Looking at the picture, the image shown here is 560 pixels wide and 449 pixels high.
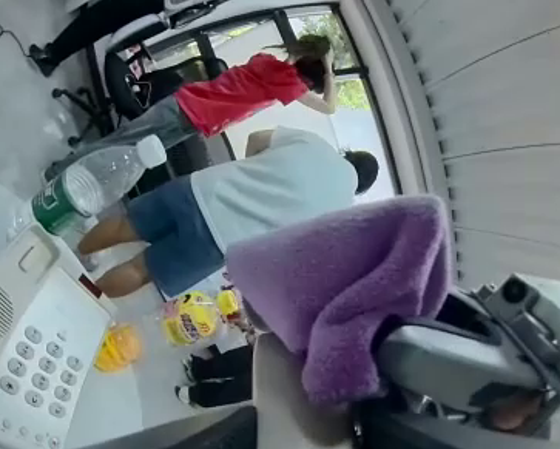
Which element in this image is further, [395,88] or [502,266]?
[395,88]

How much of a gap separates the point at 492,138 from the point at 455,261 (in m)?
1.488

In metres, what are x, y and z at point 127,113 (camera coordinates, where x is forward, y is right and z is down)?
(1.479, -1.032, -0.806)

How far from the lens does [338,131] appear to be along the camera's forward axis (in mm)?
2528

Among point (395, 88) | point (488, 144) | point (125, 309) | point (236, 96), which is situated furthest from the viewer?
point (395, 88)

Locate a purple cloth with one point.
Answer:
[349, 287]

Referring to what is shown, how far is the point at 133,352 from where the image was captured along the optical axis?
0.880 ft

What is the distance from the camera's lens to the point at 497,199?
1.628m

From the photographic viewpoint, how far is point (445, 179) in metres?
2.203

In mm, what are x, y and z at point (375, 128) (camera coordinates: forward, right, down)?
(2569, 1053, -1140)

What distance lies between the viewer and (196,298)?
0.966ft

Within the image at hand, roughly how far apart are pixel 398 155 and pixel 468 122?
835 mm

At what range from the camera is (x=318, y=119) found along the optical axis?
2499 mm

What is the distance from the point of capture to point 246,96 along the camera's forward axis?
1.041m

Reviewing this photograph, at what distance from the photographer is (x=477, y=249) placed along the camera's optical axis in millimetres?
1989

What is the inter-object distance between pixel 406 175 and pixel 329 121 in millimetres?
1026

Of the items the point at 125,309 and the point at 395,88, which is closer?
the point at 125,309

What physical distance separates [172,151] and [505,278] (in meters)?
3.204
